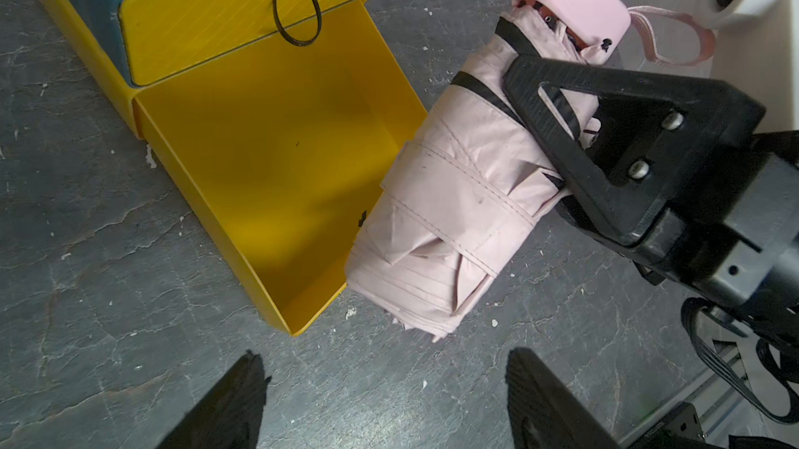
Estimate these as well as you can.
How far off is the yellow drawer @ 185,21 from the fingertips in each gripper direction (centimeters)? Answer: Left by 9.2 centimeters, up by 7.1 centimeters and forward by 11.5 centimeters.
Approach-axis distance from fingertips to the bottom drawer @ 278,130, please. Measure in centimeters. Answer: Around 21.8 centimeters.
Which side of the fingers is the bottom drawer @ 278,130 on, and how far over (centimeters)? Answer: Left by 8.9 centimeters.
